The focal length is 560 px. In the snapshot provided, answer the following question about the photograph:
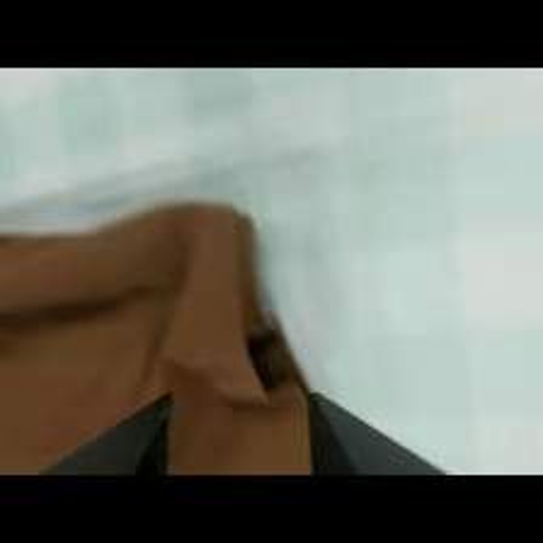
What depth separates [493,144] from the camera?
0.712 feet

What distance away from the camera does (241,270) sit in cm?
27.2

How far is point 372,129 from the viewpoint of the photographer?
0.777ft

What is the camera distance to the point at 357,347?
260 millimetres

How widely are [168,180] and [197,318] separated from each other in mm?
75

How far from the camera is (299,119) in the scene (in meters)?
0.251

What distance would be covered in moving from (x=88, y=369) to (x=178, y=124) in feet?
0.481

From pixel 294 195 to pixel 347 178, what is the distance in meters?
0.027

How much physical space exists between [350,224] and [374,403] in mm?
85

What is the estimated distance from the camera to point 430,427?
0.252 metres

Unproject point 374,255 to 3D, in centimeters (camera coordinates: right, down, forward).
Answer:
(6.2, -2.0, 24.7)

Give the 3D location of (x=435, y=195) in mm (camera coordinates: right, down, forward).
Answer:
(83, -44, 230)

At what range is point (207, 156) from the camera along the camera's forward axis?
0.276 metres

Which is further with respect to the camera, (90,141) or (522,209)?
(90,141)

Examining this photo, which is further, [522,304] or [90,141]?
[90,141]

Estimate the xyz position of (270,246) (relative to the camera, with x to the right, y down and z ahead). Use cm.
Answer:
(1.7, -2.7, 27.0)

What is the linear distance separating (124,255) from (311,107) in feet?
0.389

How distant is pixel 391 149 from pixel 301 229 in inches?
2.09

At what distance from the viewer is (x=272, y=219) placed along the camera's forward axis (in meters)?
0.267

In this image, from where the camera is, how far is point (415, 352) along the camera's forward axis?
0.812 ft
